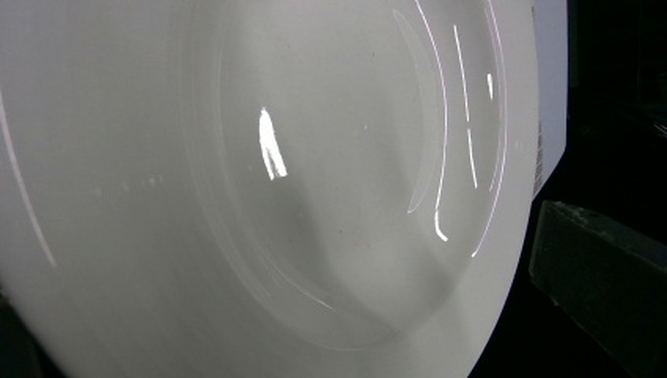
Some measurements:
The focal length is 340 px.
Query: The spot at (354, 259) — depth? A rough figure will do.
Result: It's 5 in away.
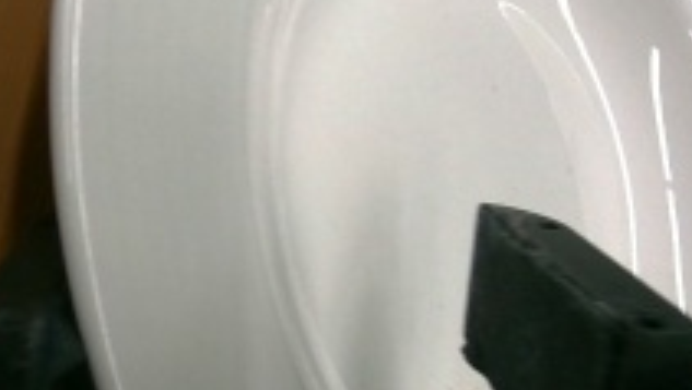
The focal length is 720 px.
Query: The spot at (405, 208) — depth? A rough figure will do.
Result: It's 5 in away.
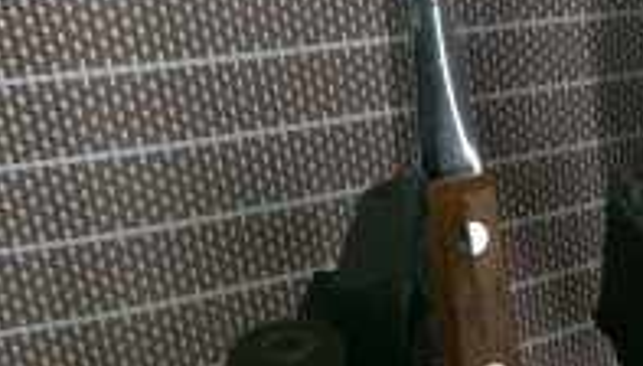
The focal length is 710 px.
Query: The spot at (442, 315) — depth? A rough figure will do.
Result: It's 4 in away.
